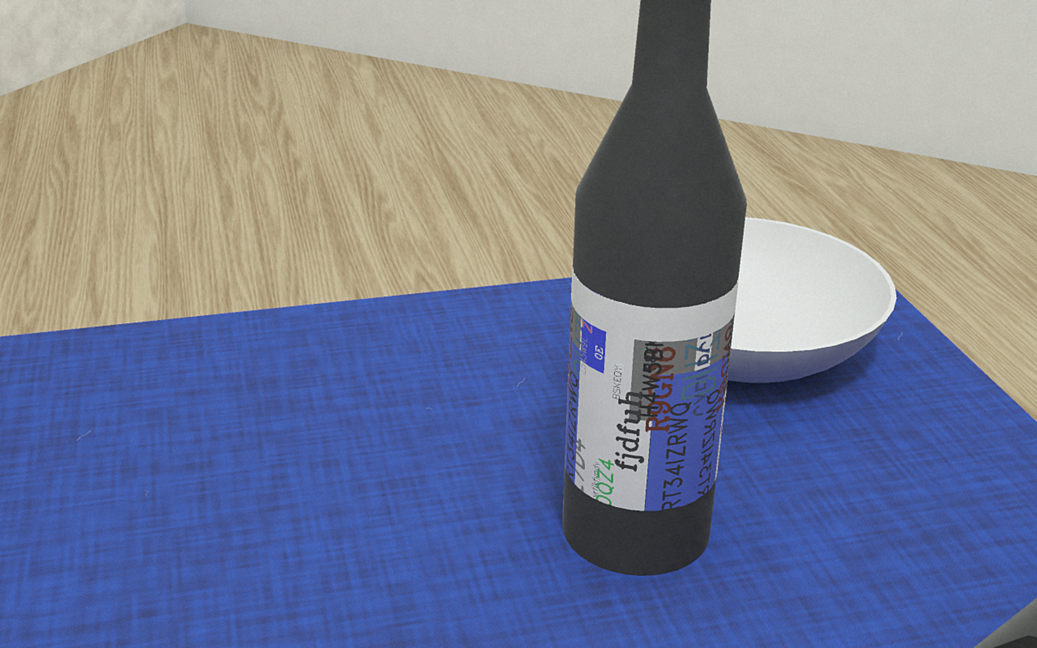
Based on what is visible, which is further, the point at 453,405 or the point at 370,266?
the point at 370,266

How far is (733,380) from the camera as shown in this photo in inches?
30.29

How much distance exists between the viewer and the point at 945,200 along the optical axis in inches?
107.15

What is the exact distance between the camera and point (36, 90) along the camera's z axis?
3.223 metres

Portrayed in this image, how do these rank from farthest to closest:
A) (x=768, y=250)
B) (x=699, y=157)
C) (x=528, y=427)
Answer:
(x=768, y=250) → (x=528, y=427) → (x=699, y=157)

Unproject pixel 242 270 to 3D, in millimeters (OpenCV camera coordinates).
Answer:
(-509, -98, 2394)

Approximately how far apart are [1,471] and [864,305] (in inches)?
20.52

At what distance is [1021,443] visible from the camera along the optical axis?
29.20 inches

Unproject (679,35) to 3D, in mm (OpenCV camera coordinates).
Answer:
(65, -117, 527)

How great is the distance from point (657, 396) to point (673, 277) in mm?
61

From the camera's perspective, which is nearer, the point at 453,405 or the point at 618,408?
the point at 618,408

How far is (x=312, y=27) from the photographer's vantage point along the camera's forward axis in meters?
3.542

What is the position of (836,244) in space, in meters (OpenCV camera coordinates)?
(0.210, -0.053, 0.856)

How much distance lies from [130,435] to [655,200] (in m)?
0.355

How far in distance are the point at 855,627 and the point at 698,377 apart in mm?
142

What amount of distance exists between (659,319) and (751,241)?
0.337m

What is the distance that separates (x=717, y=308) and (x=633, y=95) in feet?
0.332

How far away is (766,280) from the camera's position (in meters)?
0.876

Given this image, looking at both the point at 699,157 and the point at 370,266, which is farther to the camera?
the point at 370,266

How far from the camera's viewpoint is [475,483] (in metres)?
0.701

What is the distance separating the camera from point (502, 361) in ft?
2.661

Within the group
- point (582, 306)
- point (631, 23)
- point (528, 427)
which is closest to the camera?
point (582, 306)

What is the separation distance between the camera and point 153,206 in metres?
2.637
